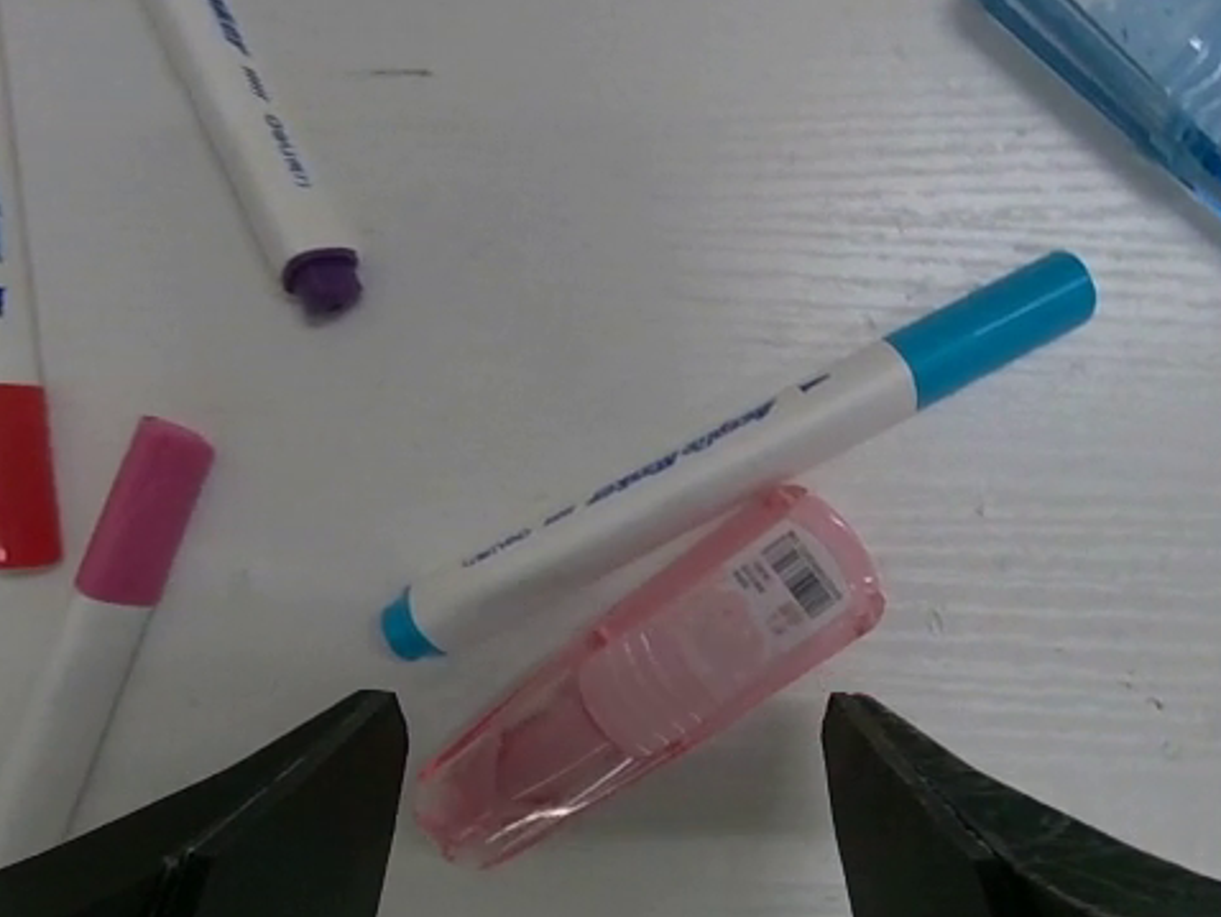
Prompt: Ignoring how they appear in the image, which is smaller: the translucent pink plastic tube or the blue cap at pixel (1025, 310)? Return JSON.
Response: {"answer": "blue cap"}

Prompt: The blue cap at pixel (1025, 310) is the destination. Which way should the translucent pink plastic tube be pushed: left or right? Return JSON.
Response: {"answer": "right"}

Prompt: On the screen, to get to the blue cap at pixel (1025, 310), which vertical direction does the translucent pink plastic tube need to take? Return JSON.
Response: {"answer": "up"}

